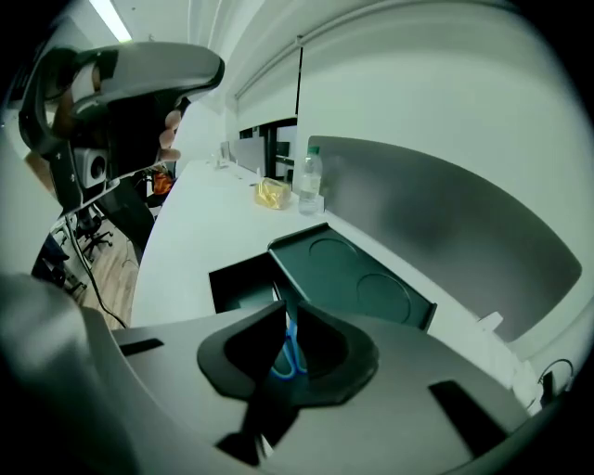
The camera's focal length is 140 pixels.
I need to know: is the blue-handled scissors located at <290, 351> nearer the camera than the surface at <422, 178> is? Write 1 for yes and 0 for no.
1
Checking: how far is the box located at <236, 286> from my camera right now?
The depth is 0.233 metres.
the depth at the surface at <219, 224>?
Estimated at 0.417 metres.
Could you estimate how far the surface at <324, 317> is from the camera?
I'd say 0.077 metres.
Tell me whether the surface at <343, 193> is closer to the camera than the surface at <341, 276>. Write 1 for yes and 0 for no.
0
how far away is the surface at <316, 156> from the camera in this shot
Somewhere near 0.384 metres.
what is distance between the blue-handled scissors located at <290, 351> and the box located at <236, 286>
Around 0.140 metres, point to point.
